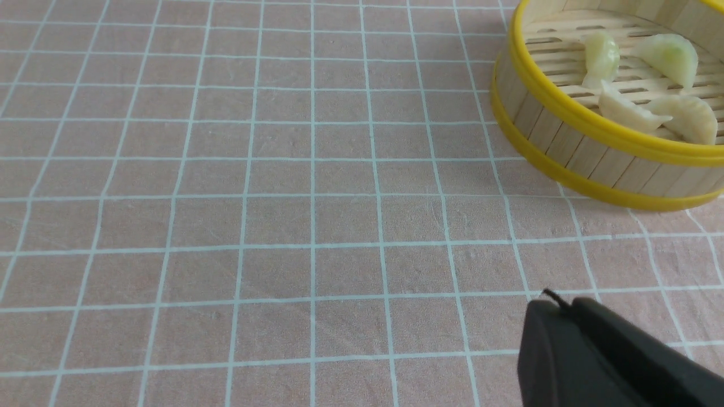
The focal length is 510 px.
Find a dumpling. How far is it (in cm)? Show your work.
Location: (667, 51)
Endpoints: (647, 38), (696, 71)
Apparent size = sqrt((696 - 647)^2 + (71 - 38)^2) = 59 px
Physical size ≈ 4.9 cm
Depth = focal length * physical size / apparent size = 510 * 4.9 / 59 = 42.4 cm
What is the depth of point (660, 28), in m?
0.47
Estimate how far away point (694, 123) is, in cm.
37.8
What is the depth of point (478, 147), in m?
0.42
